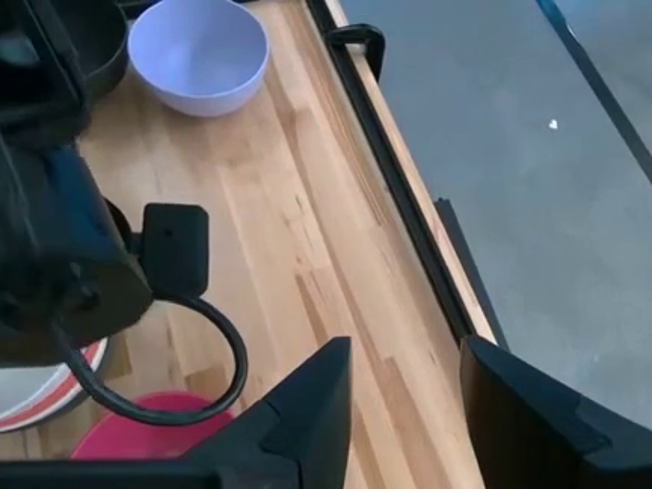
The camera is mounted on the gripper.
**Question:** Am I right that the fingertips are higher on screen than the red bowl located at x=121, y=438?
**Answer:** Yes

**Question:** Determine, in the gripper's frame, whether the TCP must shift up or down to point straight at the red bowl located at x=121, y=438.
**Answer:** Down

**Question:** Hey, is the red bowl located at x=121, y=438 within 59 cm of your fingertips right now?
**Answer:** Yes

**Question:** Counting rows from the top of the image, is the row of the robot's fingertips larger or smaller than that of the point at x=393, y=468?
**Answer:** Smaller

